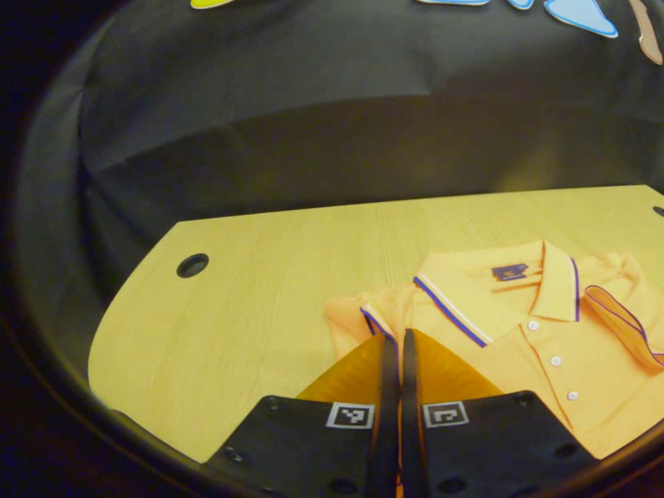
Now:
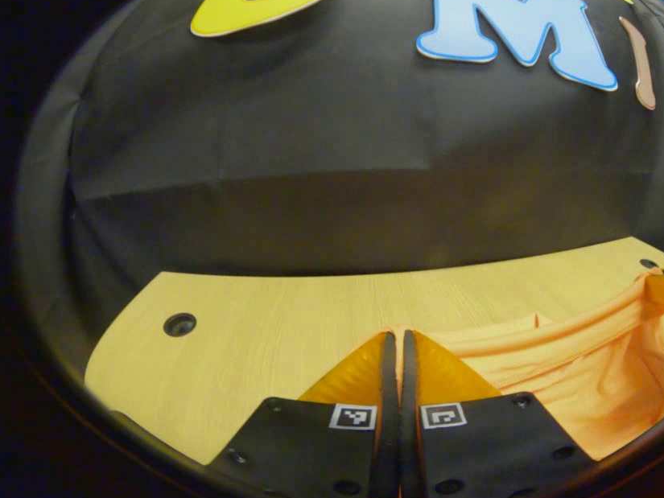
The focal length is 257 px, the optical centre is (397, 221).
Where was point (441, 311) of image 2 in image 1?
[447, 235]
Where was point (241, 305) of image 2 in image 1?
[251, 239]
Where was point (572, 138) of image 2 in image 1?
[575, 76]
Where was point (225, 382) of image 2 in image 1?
[229, 310]
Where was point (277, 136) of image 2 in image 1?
[282, 78]
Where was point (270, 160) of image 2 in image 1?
[277, 100]
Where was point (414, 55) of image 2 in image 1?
[409, 1]
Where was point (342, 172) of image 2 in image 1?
[346, 105]
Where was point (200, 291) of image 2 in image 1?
[212, 233]
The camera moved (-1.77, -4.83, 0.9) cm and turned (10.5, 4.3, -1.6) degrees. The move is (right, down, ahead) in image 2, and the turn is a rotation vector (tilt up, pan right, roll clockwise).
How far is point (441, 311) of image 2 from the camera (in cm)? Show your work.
In image 1: (447, 235)
Lens distortion: too large to triangulate
Estimated depth ≈ 29.3 cm
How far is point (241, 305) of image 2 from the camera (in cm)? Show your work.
In image 1: (251, 239)
Lens distortion: too large to triangulate
Estimated depth ≈ 27.9 cm
